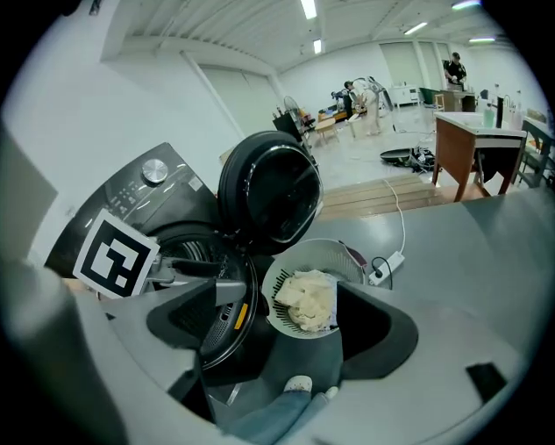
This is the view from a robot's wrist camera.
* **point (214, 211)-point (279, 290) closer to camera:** point (214, 211)
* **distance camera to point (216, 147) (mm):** 1360
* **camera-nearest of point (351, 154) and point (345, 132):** point (351, 154)
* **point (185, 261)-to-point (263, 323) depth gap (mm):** 358
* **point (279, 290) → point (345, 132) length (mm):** 4161
